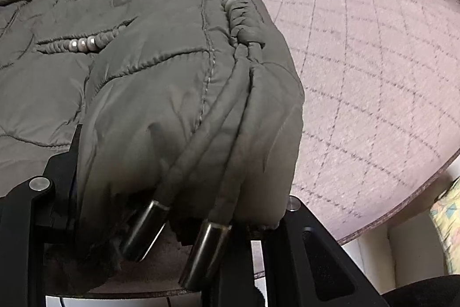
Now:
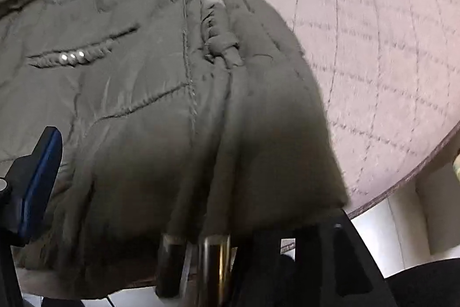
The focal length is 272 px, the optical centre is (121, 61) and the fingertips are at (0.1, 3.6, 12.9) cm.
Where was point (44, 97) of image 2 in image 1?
[50, 80]
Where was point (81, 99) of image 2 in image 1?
[90, 80]
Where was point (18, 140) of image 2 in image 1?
[16, 117]
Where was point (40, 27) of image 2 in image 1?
[51, 17]
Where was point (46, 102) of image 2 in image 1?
[52, 85]
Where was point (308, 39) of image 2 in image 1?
[318, 69]
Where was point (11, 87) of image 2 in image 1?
[14, 68]
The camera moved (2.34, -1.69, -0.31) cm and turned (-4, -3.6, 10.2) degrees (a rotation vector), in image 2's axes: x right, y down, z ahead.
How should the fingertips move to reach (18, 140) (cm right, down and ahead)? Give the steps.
In image 1: (16, 117)
Lens distortion: too large to triangulate
Estimated depth ~ 18.3 cm
Right of the camera ~ -7.6 cm
Down from the camera ~ 5.8 cm
Offset = (right, down, depth) - fingertips = (-7.6, 5.8, 18.3) - (0.1, 3.6, 12.9) = (-7.7, 2.2, 5.4) cm
Between the fingers? no
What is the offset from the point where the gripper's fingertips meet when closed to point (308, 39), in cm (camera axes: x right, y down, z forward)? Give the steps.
In image 1: (318, 69)
Lens distortion: too large to triangulate
Estimated depth ~ 15.5 cm
Right of the camera ~ 12.9 cm
Down from the camera ~ -1.5 cm
Offset = (right, down, depth) - fingertips = (12.9, -1.5, 15.5) - (0.1, 3.6, 12.9) = (12.8, -5.1, 2.6) cm
Between the fingers? no
